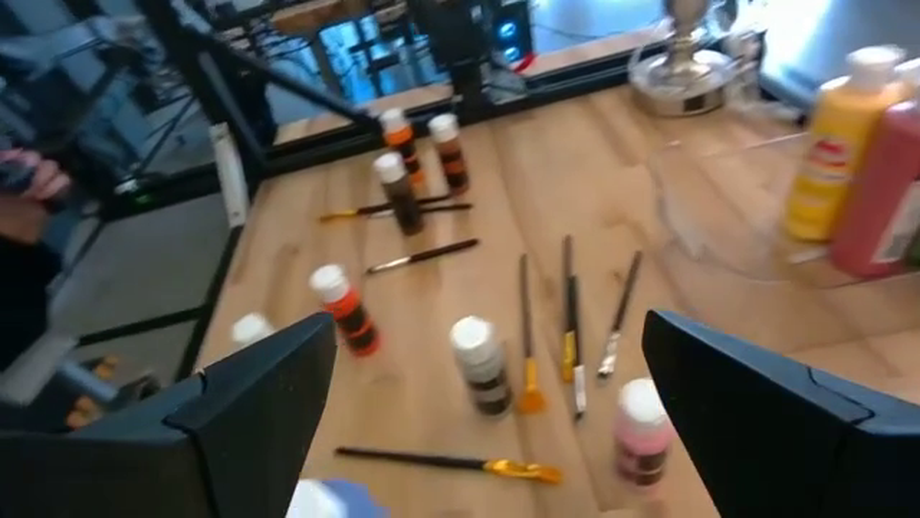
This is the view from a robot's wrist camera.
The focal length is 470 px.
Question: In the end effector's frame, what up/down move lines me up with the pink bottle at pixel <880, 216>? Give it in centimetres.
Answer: down: 4

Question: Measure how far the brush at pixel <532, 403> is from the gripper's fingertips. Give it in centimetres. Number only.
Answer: 29

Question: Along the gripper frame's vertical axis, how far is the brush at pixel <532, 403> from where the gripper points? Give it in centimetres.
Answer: down: 19

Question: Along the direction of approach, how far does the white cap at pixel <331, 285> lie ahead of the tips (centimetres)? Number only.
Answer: 26

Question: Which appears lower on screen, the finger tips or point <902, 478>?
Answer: point <902, 478>

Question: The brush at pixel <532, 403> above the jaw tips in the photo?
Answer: no

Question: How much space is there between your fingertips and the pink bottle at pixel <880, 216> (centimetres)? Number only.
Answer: 39

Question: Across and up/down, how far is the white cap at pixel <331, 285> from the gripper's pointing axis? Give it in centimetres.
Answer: left: 12, then down: 11

